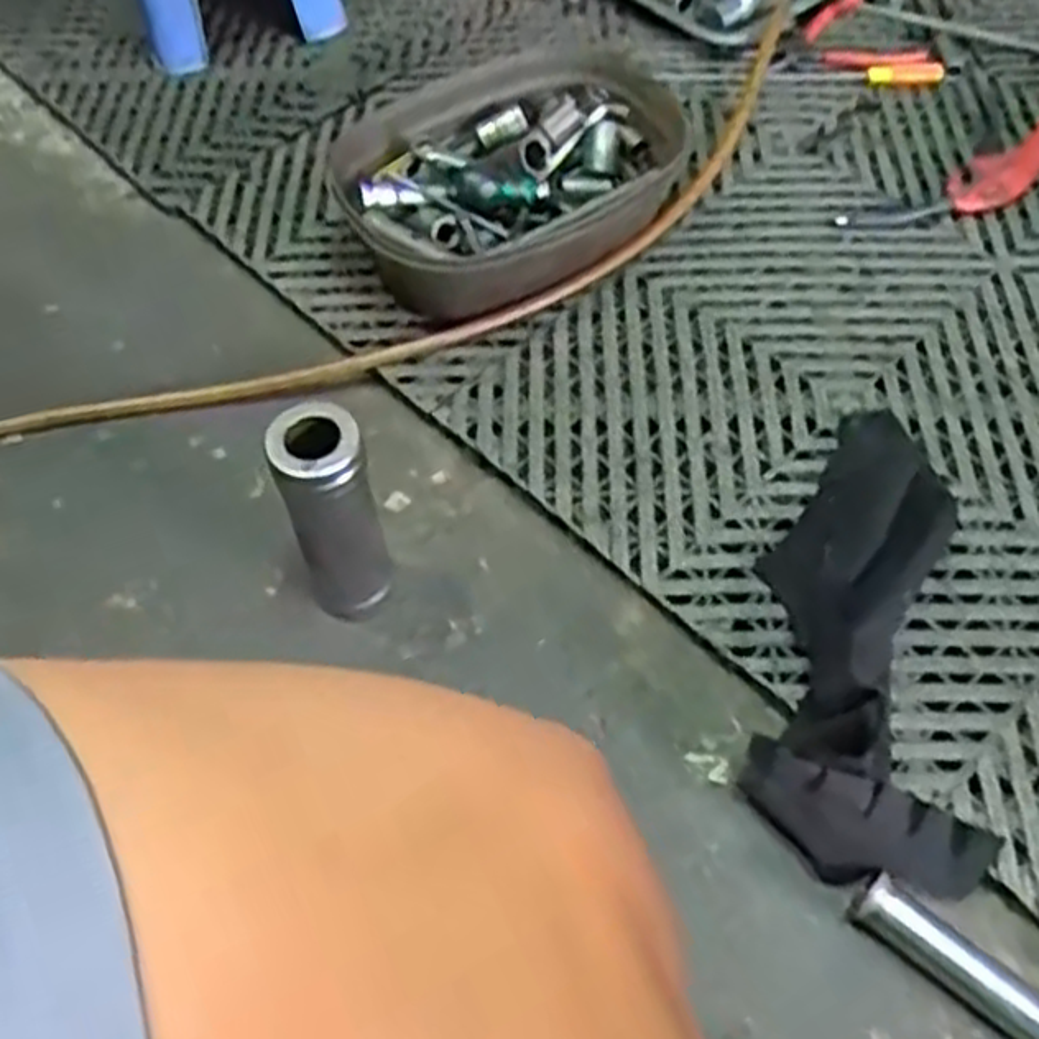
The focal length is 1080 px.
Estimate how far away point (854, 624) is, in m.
0.610
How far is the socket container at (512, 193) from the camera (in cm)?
84.1
